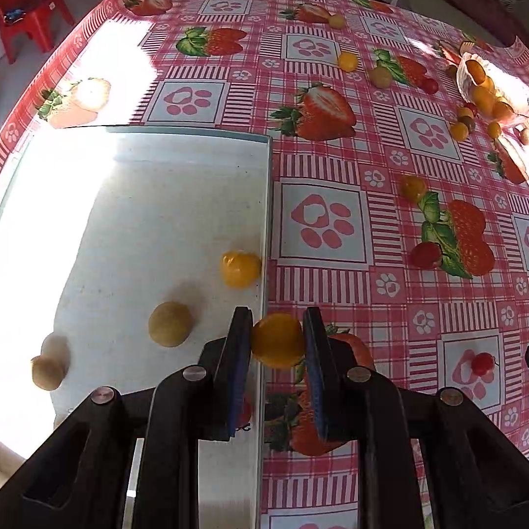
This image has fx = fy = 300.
Can you tell how far the small orange fruit located at [240, 269] is from the camera, in cm? Round it. Answer: Roughly 18 cm
